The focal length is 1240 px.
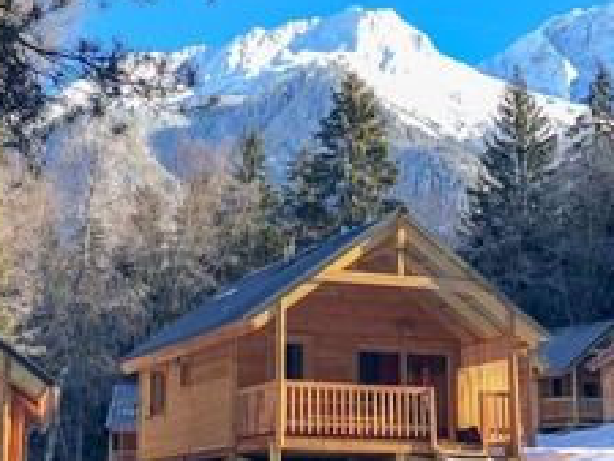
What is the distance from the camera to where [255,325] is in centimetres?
2078

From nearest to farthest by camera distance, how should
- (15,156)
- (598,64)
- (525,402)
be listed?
(15,156)
(525,402)
(598,64)

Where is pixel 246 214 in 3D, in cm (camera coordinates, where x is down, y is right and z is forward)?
(-66, -243, 4954)

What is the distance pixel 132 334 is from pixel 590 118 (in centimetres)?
2663

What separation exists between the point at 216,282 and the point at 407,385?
81.9 feet

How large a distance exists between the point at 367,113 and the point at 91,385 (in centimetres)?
1801

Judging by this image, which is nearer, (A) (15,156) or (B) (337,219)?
(A) (15,156)

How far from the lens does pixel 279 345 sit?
2037 cm

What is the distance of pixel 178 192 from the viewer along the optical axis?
2104 inches

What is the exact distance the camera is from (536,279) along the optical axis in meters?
54.1

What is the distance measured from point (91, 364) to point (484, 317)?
23640 mm

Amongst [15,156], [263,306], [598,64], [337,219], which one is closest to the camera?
[15,156]

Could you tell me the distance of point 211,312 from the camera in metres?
24.7

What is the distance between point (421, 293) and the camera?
23.3 meters

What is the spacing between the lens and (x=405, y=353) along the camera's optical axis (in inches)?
945

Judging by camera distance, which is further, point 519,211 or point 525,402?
point 519,211

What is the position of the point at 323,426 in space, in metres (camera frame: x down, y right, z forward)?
(3.27, 0.27, 20.67)

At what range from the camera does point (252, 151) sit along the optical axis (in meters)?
55.2

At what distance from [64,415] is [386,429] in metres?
29.1

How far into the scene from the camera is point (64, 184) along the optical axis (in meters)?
40.7

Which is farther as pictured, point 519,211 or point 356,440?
point 519,211

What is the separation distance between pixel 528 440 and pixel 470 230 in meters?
25.3

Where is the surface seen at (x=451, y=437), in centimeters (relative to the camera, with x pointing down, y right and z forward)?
(392, 273, 2351)
